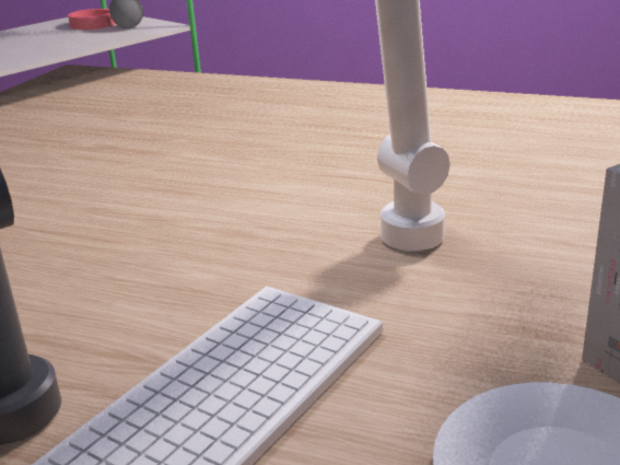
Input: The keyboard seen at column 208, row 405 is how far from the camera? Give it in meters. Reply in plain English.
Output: Depth: 0.603 m.
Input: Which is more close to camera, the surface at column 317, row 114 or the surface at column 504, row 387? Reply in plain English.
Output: The surface at column 504, row 387, I think.
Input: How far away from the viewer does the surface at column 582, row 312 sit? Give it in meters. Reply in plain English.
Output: Around 0.718 m.
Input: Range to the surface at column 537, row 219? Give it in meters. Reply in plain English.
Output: It's about 0.893 m away.
